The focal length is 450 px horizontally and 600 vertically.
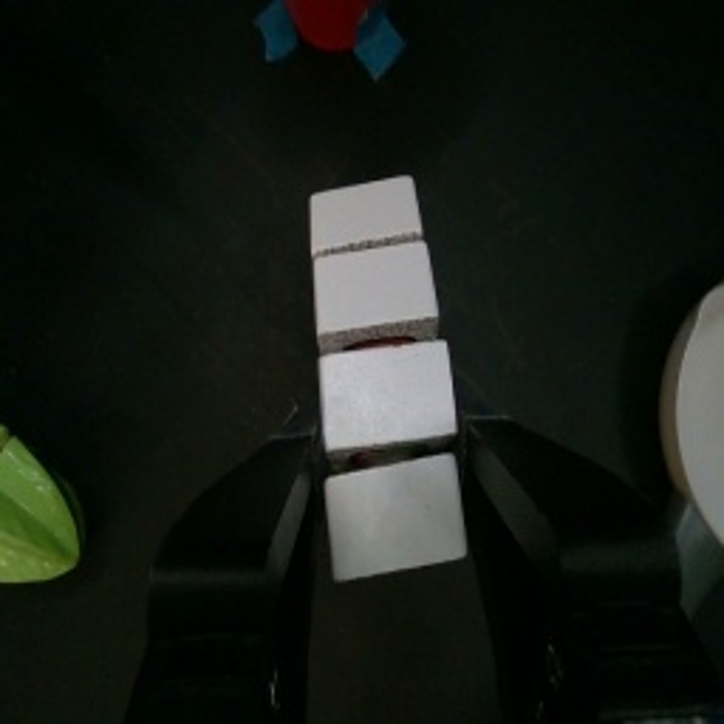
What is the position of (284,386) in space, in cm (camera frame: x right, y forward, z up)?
(-4.0, 22.3, -1.0)

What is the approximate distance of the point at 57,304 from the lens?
8.89 inches

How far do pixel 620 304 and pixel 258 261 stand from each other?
0.188m

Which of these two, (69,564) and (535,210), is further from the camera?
(535,210)

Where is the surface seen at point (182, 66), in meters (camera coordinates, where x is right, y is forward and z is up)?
(-0.099, 0.241, 0.120)

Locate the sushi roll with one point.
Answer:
(377, 298)

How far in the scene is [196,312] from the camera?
0.744 feet

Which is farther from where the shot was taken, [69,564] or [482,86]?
[482,86]

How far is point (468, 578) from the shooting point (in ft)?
0.708

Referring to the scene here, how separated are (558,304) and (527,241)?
0.029 meters

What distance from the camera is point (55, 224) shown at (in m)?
0.230

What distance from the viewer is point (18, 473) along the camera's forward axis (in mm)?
192

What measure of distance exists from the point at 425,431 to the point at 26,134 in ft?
0.831

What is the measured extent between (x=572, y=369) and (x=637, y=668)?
0.177m

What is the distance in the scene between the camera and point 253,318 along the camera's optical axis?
227mm

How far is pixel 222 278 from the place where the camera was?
0.229 meters

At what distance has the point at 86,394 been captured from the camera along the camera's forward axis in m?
0.221
